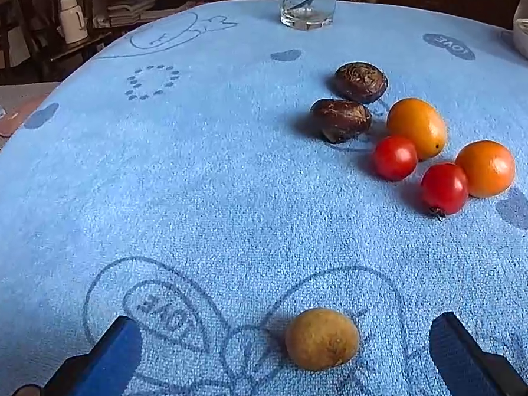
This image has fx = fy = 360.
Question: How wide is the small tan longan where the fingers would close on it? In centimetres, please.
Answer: around 2.8 cm

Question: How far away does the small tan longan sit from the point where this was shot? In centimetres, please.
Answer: around 12.4 cm

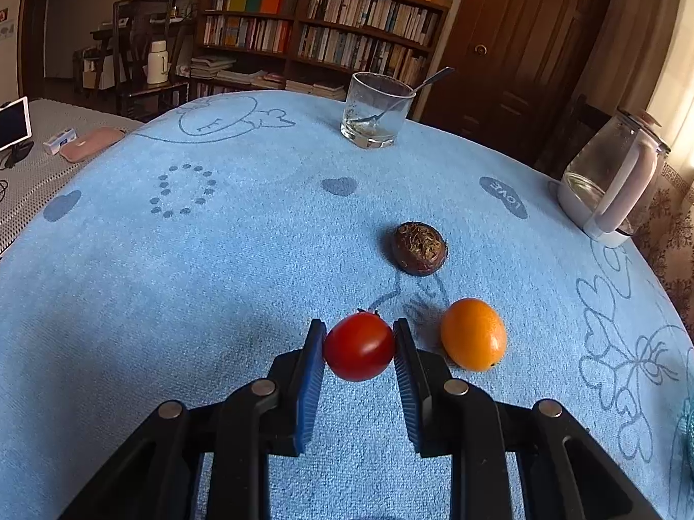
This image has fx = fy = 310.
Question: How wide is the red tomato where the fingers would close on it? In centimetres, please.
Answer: around 2.7 cm

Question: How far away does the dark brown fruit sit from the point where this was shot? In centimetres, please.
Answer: around 20.6 cm

